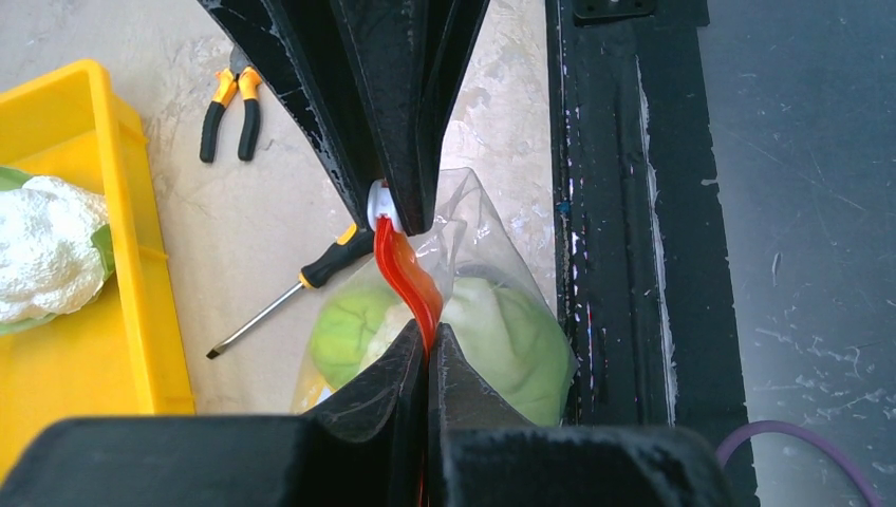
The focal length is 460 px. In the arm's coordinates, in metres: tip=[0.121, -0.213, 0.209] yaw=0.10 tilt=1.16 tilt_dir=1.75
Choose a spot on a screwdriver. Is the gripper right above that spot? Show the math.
Screwdriver: at (353, 245)
Going straight down, the gripper lands at: (489, 371)
Gap right in the image ≈ -0.102 m
Gap up in the image ≈ 0.094 m
Image right, in the arm's axes = (cos(yaw), sin(yaw)) = (cos(0.10), sin(0.10)) = (0.995, 0.100)
Image up, in the arm's axes = (-sin(yaw), cos(yaw)) = (-0.100, 0.995)
Move = gap right × image right + gap up × image up = -0.102 × (0.995, 0.100) + 0.094 × (-0.100, 0.995) = (-0.111, 0.083) m
Target = tip + move = (0.121, -0.213) + (-0.111, 0.083) = (0.010, -0.130) m
Distance to move = √((-0.111)² + 0.083²) = 0.139 m
Lined up (within 0.02 m)? 0.139 ≥ 0.02, so no
